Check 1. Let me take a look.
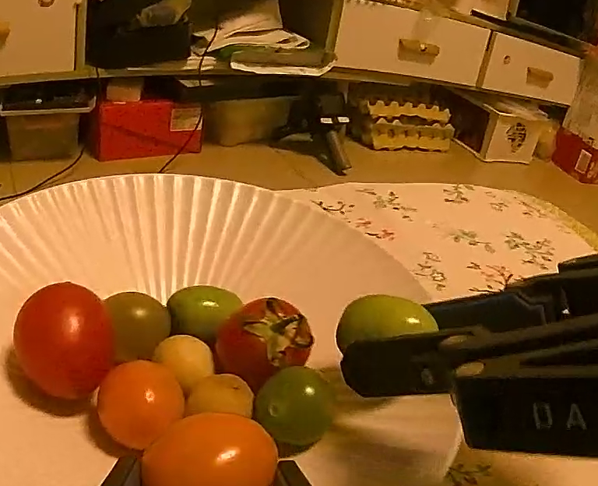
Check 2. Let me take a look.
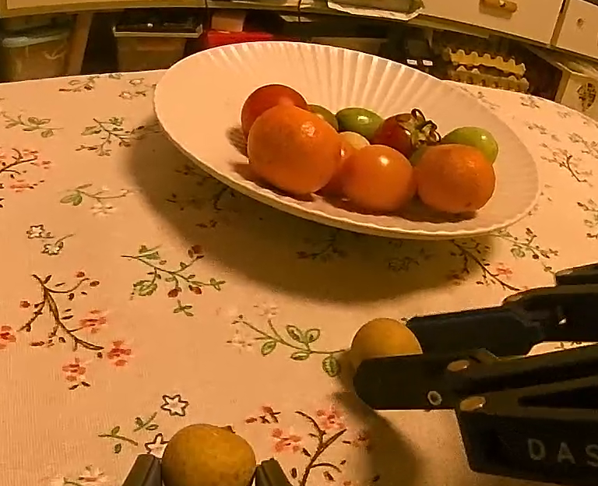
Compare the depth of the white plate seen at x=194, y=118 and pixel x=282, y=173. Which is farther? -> the white plate seen at x=194, y=118
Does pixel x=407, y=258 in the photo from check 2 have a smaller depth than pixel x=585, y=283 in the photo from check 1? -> nope
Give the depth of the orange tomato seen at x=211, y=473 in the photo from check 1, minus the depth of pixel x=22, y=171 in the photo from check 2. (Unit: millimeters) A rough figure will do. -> -128 mm
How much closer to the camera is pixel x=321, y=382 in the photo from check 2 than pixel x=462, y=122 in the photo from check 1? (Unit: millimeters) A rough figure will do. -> 1207 mm
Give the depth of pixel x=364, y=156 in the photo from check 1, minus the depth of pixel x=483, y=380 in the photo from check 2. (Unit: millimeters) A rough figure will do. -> 1073 mm
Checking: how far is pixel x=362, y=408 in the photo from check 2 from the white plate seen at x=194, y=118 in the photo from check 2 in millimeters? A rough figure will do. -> 147 mm
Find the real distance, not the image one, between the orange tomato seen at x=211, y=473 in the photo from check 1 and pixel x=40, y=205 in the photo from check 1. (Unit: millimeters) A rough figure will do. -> 145 mm
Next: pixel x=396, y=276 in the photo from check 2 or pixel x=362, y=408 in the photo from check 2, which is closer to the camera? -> pixel x=362, y=408 in the photo from check 2
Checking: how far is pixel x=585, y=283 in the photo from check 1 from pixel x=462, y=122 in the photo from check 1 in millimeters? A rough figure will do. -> 1304 mm
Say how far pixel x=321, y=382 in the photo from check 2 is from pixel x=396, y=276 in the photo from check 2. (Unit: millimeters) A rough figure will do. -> 65 mm
